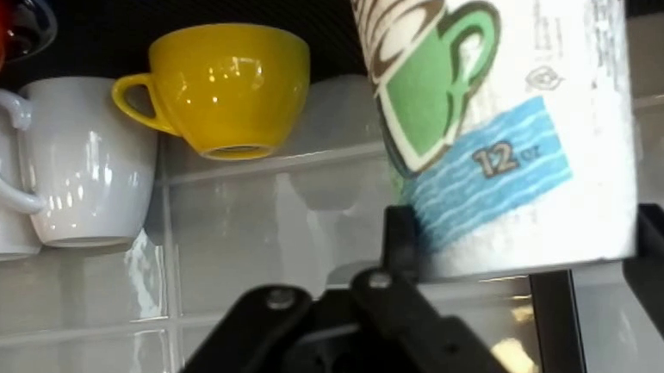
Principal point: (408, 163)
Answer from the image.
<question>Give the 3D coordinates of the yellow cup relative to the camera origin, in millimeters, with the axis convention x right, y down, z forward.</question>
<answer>(-99, -45, 343)</answer>
